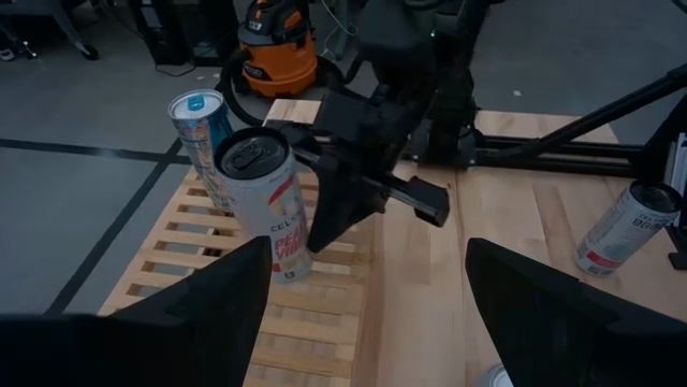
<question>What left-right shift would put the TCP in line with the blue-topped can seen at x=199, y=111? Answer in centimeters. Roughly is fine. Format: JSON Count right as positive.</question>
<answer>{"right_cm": -15}</answer>
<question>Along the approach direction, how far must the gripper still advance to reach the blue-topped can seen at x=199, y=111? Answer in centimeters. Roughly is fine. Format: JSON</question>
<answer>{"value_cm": 23}</answer>
